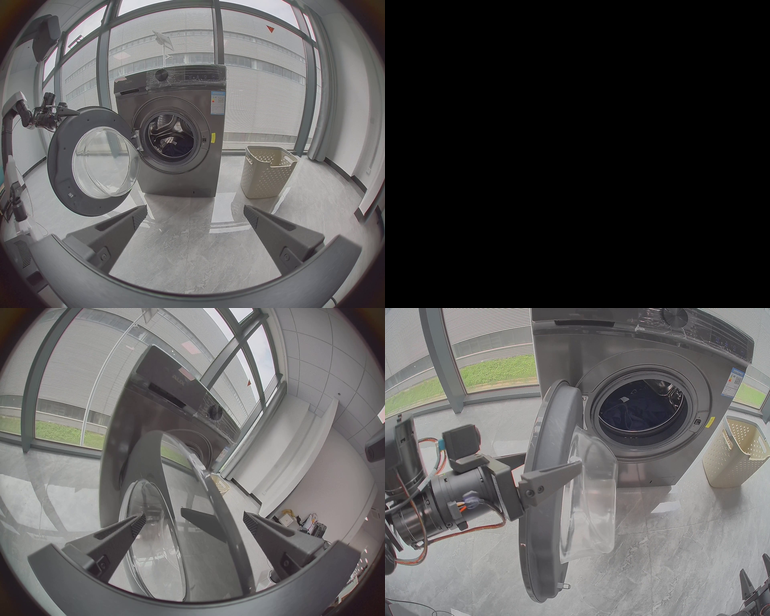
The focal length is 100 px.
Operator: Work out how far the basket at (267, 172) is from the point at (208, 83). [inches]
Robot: 24.6 in.
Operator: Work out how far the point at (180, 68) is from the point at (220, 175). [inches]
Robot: 36.2 in.
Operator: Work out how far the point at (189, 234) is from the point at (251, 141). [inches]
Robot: 52.0 in.
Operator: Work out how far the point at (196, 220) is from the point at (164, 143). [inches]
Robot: 20.8 in.
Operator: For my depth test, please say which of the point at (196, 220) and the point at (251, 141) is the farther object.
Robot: The point at (251, 141).
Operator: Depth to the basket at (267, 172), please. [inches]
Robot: 22.9 in.
